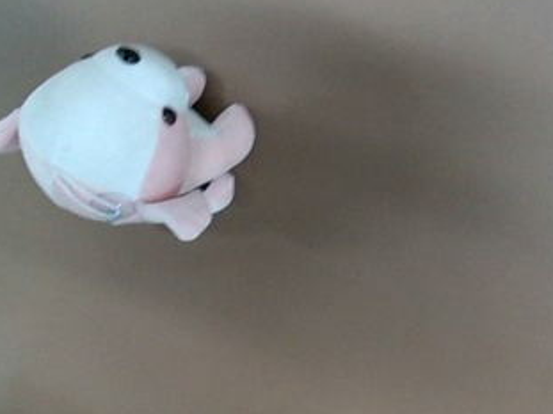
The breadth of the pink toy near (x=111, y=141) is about eleven centimetres.
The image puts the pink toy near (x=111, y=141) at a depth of forty centimetres.
